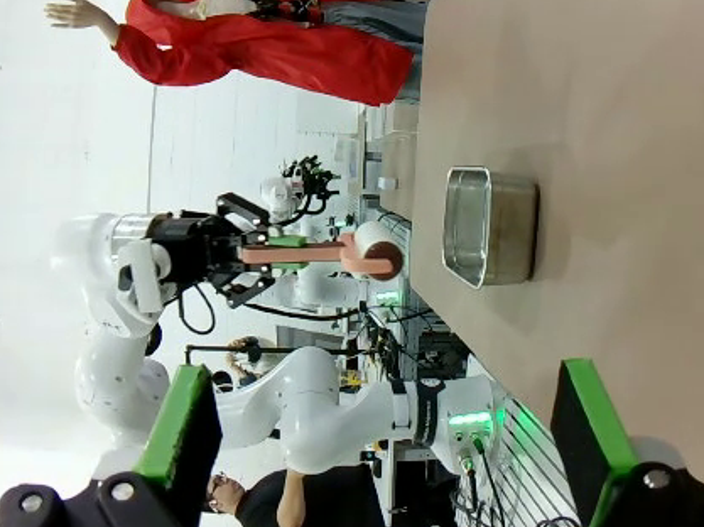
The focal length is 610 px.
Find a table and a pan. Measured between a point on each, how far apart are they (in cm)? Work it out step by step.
Table: at (701, 54), depth ≈ 35.3 cm
Pan: at (493, 227), depth ≈ 59.7 cm
Difference across the image ≈ 15.4 cm
Depth difference = 59.7 - 35.3 = 24.4 cm
Total distance = √(difference across the image² + depth difference²) = √(15.4² + 24.4²) = 28.9 cm
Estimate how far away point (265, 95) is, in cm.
477.6
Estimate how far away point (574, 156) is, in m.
0.538
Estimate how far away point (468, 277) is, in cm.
68.3
